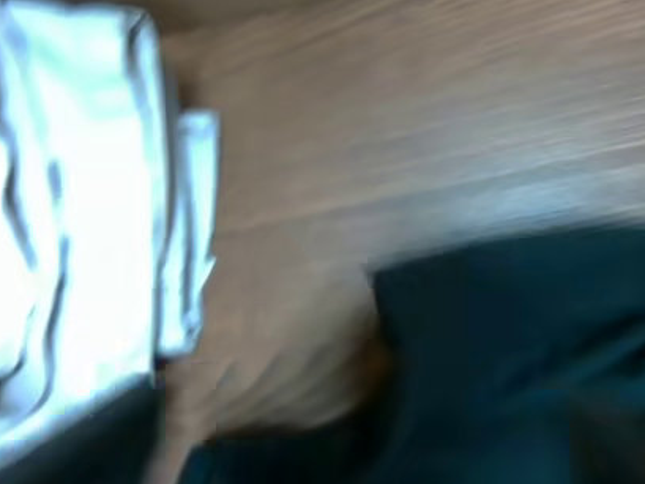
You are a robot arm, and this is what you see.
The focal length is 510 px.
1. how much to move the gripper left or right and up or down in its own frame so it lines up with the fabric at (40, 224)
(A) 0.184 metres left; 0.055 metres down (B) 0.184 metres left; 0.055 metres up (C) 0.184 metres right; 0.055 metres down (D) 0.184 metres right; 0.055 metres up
(A) 0.184 metres left; 0.055 metres down
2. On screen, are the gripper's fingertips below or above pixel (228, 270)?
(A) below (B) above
(A) below
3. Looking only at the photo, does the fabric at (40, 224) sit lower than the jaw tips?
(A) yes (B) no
(B) no
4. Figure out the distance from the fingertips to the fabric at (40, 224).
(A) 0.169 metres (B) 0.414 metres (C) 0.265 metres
(C) 0.265 metres
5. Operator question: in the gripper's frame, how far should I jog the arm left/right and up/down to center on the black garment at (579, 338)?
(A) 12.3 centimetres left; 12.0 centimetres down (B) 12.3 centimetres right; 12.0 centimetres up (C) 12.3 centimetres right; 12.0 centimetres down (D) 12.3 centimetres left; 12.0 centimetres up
(C) 12.3 centimetres right; 12.0 centimetres down
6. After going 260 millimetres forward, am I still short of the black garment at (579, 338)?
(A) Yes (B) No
(B) No
